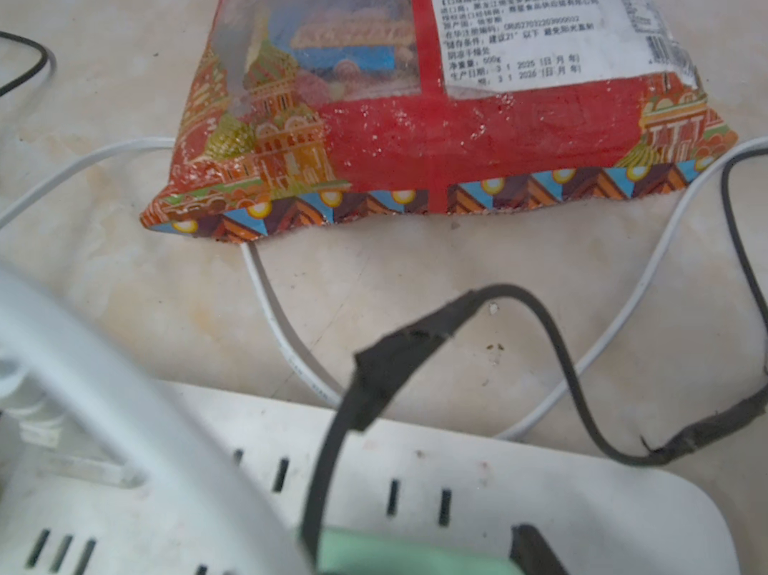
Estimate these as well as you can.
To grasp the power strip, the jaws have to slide left.
